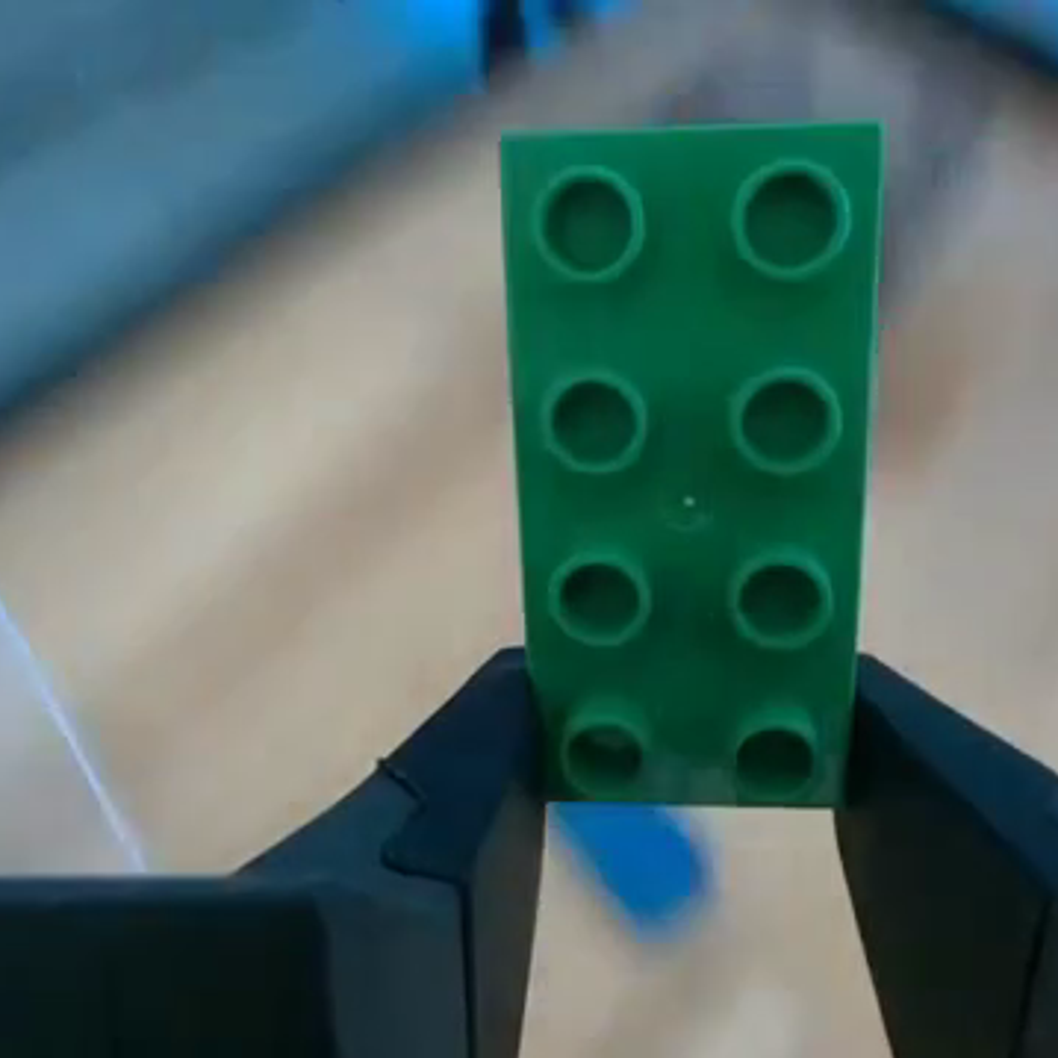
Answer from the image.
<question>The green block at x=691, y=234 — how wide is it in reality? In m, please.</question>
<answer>0.03 m</answer>
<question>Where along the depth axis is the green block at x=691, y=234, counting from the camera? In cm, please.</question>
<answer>8 cm</answer>
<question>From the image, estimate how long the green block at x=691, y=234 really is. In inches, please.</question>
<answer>2 in</answer>
